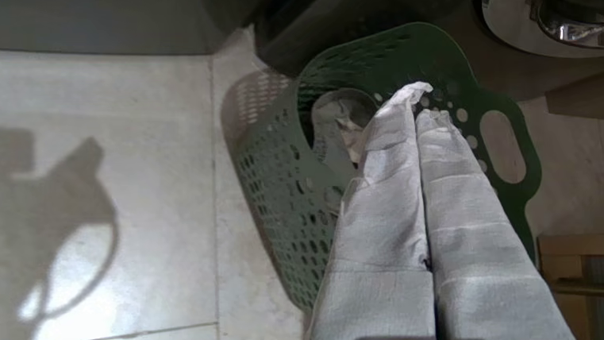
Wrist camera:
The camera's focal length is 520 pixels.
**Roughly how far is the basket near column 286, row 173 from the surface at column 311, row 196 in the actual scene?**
approx 6 cm

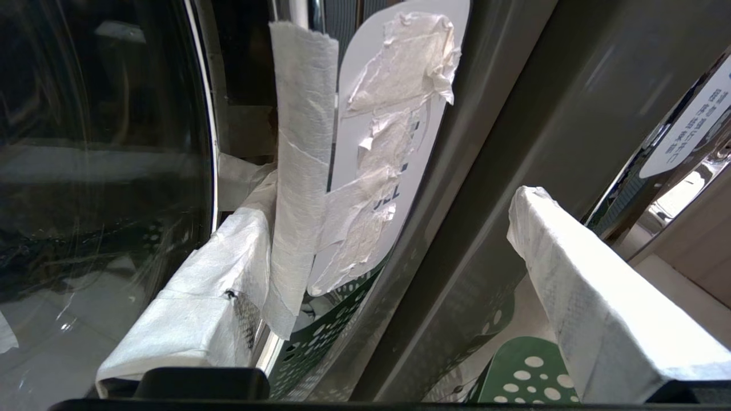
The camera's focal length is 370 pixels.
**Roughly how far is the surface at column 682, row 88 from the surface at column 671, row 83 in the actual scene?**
approx 1 cm

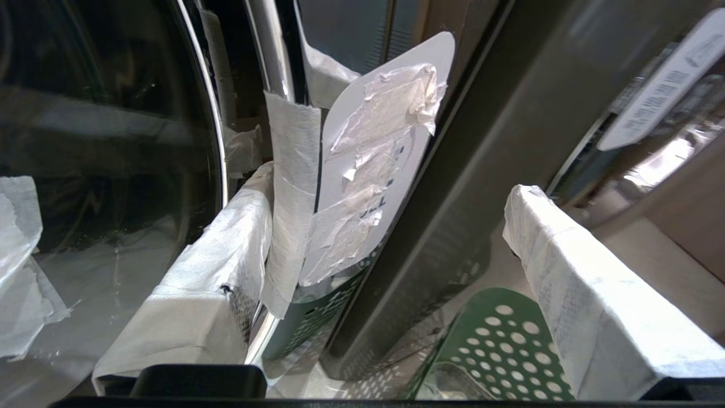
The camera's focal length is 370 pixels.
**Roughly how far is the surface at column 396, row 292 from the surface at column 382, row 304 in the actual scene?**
approx 2 cm

